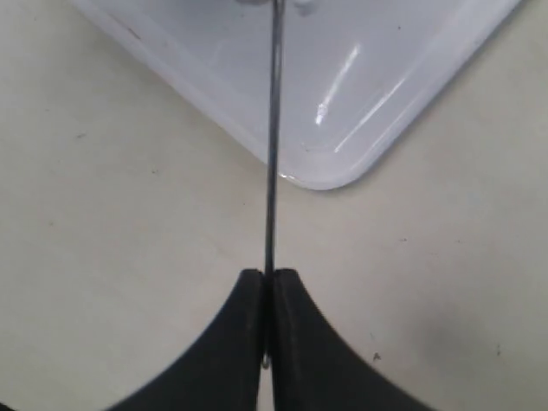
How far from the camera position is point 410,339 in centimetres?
25.4

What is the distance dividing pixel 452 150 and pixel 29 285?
0.236 metres

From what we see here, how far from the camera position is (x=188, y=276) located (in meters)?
0.236

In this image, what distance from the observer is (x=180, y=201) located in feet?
0.736

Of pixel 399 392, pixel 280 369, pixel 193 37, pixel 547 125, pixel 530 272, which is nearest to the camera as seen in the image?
pixel 399 392

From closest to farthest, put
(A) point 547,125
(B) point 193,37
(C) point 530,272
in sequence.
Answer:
(B) point 193,37, (A) point 547,125, (C) point 530,272

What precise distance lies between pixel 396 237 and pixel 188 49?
14.6 cm

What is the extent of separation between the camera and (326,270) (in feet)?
0.784

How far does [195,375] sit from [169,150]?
163 millimetres

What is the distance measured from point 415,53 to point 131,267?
0.604ft

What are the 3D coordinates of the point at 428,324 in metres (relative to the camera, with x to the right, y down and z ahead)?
(0.089, 0.068, 0.251)

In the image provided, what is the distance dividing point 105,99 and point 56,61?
27mm

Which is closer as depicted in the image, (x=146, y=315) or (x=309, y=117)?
(x=309, y=117)

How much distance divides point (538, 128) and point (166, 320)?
0.225m

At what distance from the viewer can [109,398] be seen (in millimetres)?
254

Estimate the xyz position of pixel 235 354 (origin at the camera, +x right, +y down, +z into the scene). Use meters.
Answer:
(-0.007, 0.026, 0.076)

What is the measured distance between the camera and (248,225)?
0.230 metres

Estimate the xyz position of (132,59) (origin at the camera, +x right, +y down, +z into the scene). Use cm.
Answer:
(-6.8, -7.1, 20.5)

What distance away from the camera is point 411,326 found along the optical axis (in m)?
0.251

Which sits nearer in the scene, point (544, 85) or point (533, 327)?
point (544, 85)

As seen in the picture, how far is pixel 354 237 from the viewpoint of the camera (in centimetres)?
23.5

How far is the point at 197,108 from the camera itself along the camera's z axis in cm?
20.6

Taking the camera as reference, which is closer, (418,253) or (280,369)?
(280,369)
